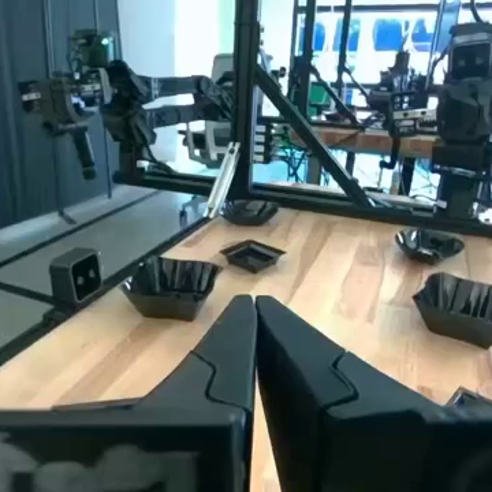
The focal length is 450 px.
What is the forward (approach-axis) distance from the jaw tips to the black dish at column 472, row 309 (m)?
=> about 0.286 m
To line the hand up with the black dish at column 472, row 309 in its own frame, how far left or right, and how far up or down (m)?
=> right: 0.232 m, then down: 0.156 m
